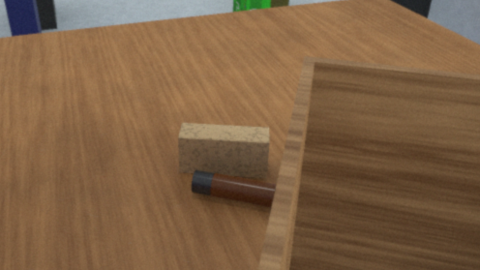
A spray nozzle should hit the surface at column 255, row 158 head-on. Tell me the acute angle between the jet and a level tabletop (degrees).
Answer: 0 degrees
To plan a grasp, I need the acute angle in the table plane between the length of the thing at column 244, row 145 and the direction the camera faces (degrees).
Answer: 89 degrees
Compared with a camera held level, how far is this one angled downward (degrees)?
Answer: 34 degrees
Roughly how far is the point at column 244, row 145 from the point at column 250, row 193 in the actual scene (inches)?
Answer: 1.6 inches
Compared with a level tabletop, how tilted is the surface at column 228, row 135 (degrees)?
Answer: 1 degree
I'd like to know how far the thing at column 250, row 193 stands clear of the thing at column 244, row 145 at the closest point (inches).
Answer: 0.4 inches
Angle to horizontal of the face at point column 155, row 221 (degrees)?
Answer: 0 degrees
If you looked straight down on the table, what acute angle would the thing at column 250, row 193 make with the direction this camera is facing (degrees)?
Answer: 79 degrees
